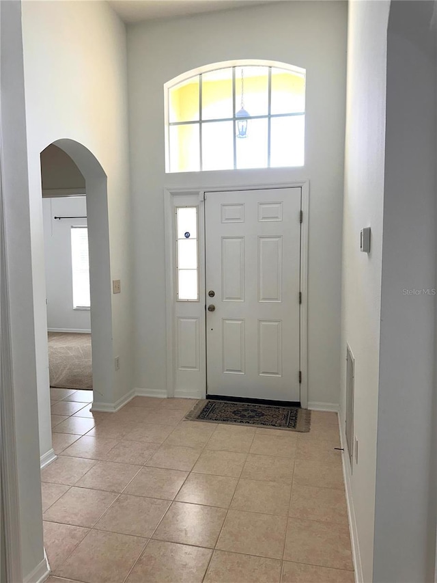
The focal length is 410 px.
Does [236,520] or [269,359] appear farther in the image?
[269,359]

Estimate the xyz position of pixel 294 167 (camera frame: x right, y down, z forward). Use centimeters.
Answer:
(68, -111, 364)

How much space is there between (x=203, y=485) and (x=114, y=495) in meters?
0.54

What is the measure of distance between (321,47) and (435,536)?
3.64 metres

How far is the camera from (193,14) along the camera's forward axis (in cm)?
370

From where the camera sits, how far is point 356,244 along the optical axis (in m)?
2.21

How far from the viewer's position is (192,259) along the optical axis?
13.1 ft

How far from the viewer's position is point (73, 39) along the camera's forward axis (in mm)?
3088

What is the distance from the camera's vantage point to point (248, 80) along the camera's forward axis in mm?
3809

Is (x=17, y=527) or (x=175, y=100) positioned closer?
(x=17, y=527)

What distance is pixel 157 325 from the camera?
13.4ft

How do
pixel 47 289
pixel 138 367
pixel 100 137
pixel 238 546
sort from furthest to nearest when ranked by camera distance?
pixel 47 289, pixel 138 367, pixel 100 137, pixel 238 546

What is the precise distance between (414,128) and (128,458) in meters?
2.65

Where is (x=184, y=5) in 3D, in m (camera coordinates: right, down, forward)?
(-0.30, -2.50, 3.55)

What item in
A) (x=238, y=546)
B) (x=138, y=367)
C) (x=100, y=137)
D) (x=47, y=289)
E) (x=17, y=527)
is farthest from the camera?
(x=47, y=289)

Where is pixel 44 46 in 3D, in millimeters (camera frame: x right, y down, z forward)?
(-1182, -1657, 2760)

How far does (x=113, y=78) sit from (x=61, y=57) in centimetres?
79

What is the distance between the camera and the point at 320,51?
11.5ft

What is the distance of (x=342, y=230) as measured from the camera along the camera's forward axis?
3553mm

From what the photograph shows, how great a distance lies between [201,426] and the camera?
3.41 metres

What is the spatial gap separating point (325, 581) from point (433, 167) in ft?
5.67

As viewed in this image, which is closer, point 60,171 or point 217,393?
point 217,393

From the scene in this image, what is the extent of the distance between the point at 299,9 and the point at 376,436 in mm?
3639
